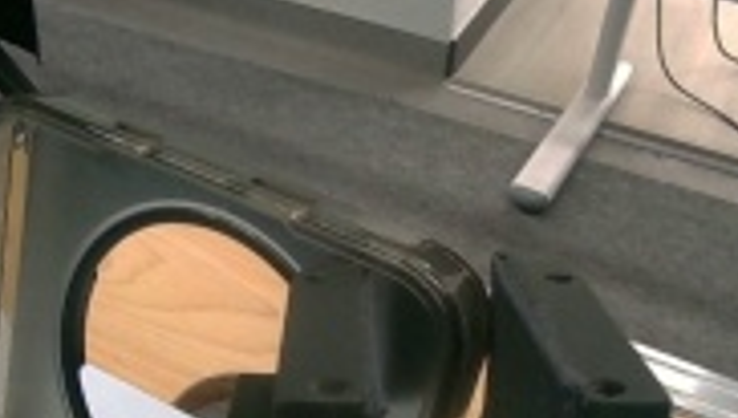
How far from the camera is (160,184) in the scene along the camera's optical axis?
10.4 centimetres

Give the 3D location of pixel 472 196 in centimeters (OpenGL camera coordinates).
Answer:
(16.8, 1.7, -145.1)

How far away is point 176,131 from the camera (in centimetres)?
154.1

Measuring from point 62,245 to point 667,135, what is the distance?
1611 mm

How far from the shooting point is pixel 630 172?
152.8 cm

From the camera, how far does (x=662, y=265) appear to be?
52.78 inches

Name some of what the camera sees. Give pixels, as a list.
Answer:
- translucent grey phone case [103,391]

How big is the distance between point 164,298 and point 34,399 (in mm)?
217

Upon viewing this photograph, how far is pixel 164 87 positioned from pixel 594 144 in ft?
2.577

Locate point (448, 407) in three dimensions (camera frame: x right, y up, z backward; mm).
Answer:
(8, -21, -91)

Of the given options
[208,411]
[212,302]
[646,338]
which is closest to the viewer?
[208,411]

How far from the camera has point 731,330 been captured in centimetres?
124.5

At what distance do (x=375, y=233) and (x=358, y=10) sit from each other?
1685 millimetres

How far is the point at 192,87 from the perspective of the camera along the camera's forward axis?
64.94 inches

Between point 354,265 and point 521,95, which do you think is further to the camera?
point 521,95

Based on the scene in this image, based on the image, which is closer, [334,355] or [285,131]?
[334,355]

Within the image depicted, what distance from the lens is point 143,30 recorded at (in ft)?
5.911

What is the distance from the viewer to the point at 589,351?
3.21 inches
